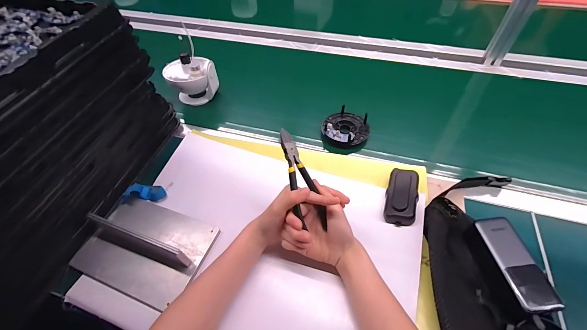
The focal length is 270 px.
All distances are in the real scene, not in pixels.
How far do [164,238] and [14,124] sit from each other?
248mm

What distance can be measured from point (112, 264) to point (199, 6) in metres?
1.651

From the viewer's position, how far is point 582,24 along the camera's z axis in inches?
43.38

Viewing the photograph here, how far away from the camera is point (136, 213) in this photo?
1.598ft

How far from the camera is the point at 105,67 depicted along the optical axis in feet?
1.379

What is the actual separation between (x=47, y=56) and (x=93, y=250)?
0.979ft

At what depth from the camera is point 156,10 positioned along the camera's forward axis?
1.498 metres

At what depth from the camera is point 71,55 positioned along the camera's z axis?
382 mm

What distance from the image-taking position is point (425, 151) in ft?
3.392

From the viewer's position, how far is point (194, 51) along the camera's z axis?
0.690 metres

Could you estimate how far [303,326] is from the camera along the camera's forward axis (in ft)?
1.244

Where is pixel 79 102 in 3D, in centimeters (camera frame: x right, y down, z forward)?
(-31.0, -9.1, 39.5)

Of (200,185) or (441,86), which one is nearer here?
(200,185)

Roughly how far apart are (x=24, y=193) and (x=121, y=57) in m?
0.242

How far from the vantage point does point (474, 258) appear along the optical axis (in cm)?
42.0

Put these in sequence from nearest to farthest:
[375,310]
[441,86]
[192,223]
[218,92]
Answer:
1. [375,310]
2. [192,223]
3. [218,92]
4. [441,86]

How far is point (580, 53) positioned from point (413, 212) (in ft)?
4.489

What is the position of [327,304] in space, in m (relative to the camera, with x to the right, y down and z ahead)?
(0.049, 0.202, 0.393)

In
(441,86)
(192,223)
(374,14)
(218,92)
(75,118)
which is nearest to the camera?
(75,118)

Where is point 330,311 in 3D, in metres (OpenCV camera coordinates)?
(0.053, 0.209, 0.388)

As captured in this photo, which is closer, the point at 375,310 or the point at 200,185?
the point at 375,310

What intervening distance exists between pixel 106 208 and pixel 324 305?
41.7cm

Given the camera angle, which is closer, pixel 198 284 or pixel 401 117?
pixel 198 284
